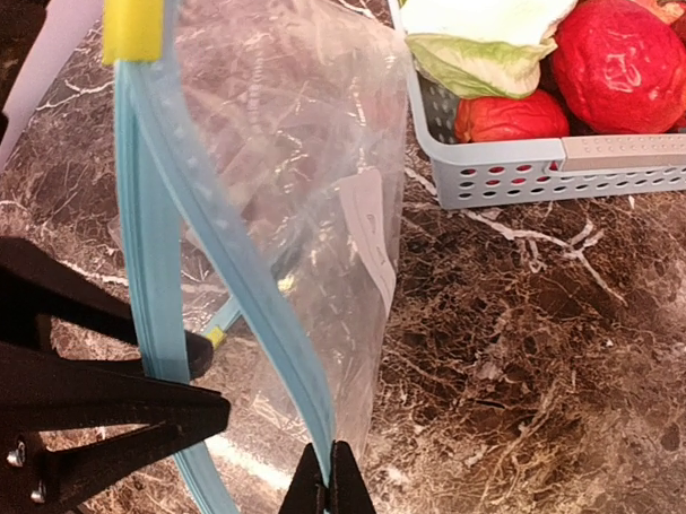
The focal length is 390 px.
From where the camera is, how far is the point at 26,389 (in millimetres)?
62

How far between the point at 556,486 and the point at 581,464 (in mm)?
19

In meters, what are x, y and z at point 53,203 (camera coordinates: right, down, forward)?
(-0.324, -0.061, 0.348)

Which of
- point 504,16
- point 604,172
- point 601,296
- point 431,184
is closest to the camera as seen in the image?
point 504,16

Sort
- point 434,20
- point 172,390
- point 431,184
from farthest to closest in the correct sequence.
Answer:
point 431,184 → point 434,20 → point 172,390

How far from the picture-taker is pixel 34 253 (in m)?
0.088

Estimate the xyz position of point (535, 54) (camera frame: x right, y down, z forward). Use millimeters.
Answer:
(80, -84, 132)

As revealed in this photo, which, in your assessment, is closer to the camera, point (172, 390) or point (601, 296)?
point (172, 390)

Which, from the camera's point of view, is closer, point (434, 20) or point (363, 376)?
point (434, 20)

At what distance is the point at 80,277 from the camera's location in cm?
9.5

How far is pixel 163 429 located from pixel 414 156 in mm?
223

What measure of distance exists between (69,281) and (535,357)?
22.3 cm

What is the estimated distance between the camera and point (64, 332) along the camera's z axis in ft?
0.948

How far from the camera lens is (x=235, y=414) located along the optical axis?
23.2cm

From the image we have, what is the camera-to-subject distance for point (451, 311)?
0.219 m

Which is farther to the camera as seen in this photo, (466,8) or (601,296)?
(601,296)

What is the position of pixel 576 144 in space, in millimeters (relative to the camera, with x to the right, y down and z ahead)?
(103, -49, 144)

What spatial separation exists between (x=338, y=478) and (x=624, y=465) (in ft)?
0.676

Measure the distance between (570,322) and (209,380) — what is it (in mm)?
233

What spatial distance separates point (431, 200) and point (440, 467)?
16.3 cm

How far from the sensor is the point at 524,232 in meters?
0.222

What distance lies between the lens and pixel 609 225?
20.9 cm

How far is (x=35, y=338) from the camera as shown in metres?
0.083
